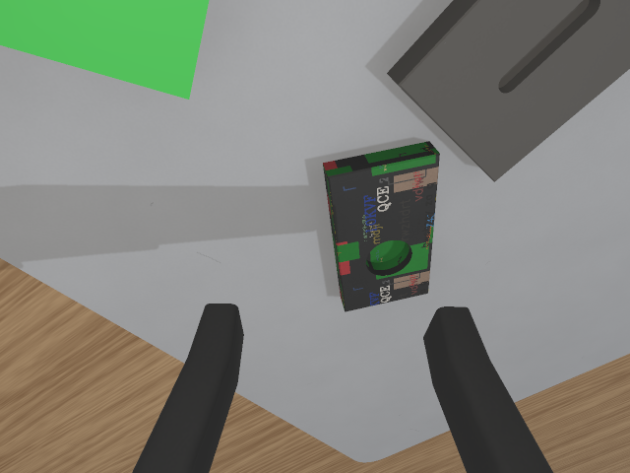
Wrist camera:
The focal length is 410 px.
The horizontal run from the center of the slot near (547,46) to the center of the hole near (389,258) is 3 inches.
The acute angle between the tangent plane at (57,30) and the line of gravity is 90°.
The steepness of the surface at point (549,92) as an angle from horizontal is 0°.
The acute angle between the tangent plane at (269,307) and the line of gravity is 90°.
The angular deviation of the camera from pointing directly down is 41°.
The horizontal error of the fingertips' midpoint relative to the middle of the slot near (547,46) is 4 inches.
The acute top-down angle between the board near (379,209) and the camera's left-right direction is 83°.
